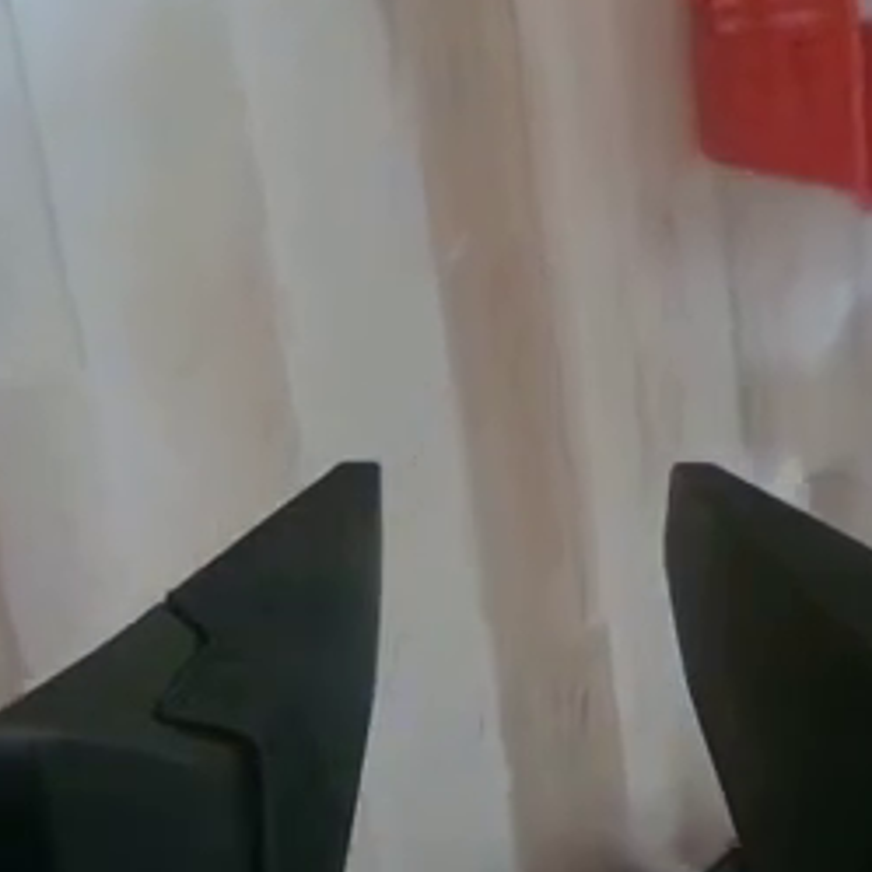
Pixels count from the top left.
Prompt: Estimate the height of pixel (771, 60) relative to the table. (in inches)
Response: 1.2 inches

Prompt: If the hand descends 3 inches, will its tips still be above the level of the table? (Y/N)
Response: Y

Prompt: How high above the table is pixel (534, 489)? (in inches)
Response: 0.0 inches

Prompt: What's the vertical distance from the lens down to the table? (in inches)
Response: 8.0 inches

